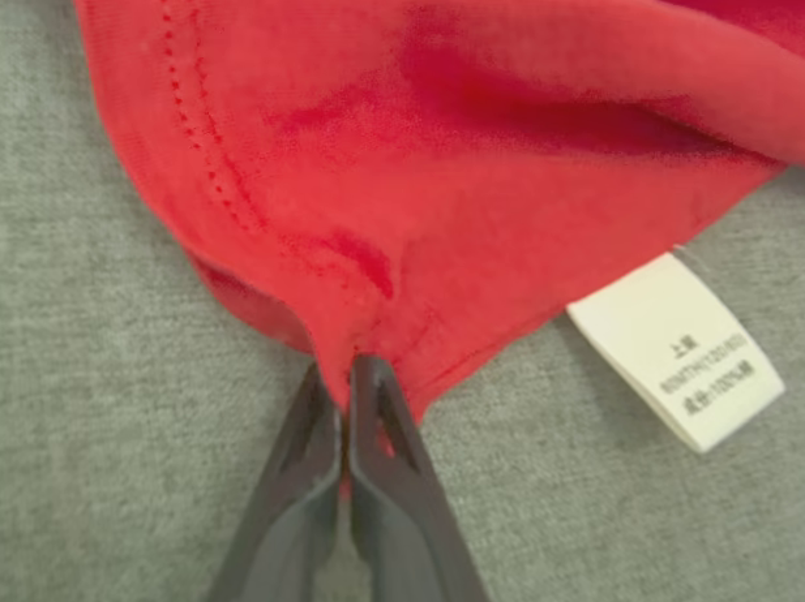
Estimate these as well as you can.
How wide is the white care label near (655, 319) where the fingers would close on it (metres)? 0.031 metres
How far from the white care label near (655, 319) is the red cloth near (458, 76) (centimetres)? 5.4 centimetres
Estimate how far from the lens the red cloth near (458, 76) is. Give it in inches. 4.3 inches
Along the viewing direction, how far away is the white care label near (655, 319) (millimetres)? 110 millimetres
